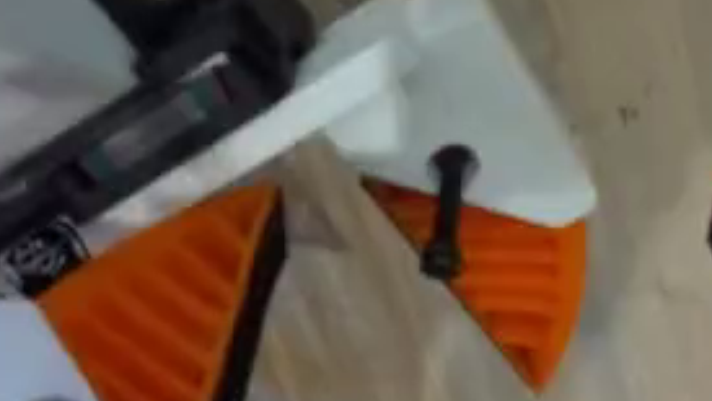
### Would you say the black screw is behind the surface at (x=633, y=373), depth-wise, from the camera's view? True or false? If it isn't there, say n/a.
false

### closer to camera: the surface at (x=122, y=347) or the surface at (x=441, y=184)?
the surface at (x=122, y=347)

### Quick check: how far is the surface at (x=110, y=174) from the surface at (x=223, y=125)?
2.3 cm

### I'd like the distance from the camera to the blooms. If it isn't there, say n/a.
n/a

